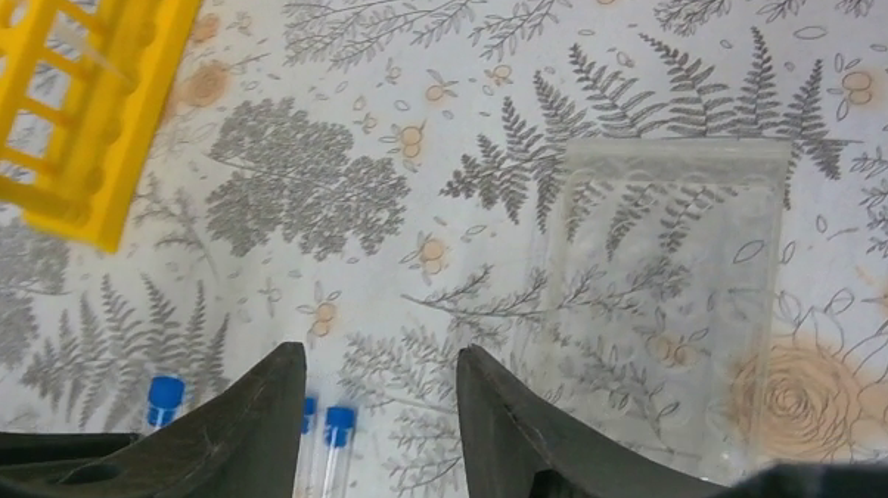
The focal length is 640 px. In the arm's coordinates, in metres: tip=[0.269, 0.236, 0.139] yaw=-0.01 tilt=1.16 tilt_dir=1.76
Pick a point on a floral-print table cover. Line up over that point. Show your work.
Floral-print table cover: pixel (418, 47)
Going straight down, the gripper lands at: (518, 396)
Gap right in the image ~ -0.040 m
Gap up in the image ~ 0.175 m
Image right, in the arm's axes = (cos(yaw), sin(yaw)) = (cos(-0.01), sin(-0.01)) = (1.000, -0.010)
Image up, in the arm's axes = (-sin(yaw), cos(yaw)) = (0.010, 1.000)
Move = gap right * image right + gap up * image up = -0.040 * (1.000, -0.010) + 0.175 * (0.010, 1.000) = (-0.038, 0.175) m
New position = tip + move = (0.269, 0.236) + (-0.038, 0.175) = (0.231, 0.411) m
Length of the move = sqrt((-0.038)**2 + 0.175**2) = 0.179 m
Lined up to begin with (within 0.02 m)? 0.179 >= 0.02, so no
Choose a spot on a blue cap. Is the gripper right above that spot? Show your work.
Blue cap: pixel (340, 416)
Going straight down, the gripper lands at: (518, 396)
Gap right in the image ~ -0.079 m
Gap up in the image ~ -0.008 m
Image right, in the arm's axes = (cos(yaw), sin(yaw)) = (cos(-0.01), sin(-0.01)) = (1.000, -0.010)
Image up, in the arm's axes = (-sin(yaw), cos(yaw)) = (0.010, 1.000)
Move = gap right * image right + gap up * image up = -0.079 * (1.000, -0.010) + (-0.008) * (0.010, 1.000) = (-0.079, -0.007) m
New position = tip + move = (0.269, 0.236) + (-0.079, -0.007) = (0.190, 0.229) m
Length of the move = sqrt((-0.079)**2 + (-0.007)**2) = 0.079 m
Lined up (within 0.02 m)? 0.079 >= 0.02, so no
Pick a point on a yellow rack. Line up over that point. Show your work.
Yellow rack: pixel (75, 198)
Going straight down, the gripper lands at: (518, 396)
Gap right in the image ~ -0.253 m
Gap up in the image ~ 0.122 m
Image right, in the arm's axes = (cos(yaw), sin(yaw)) = (cos(-0.01), sin(-0.01)) = (1.000, -0.010)
Image up, in the arm's axes = (-sin(yaw), cos(yaw)) = (0.010, 1.000)
Move = gap right * image right + gap up * image up = -0.253 * (1.000, -0.010) + 0.122 * (0.010, 1.000) = (-0.252, 0.125) m
New position = tip + move = (0.269, 0.236) + (-0.252, 0.125) = (0.017, 0.361) m
Length of the move = sqrt((-0.252)**2 + 0.125**2) = 0.281 m
Lined up to begin with (within 0.02 m)? 0.281 >= 0.02, so no
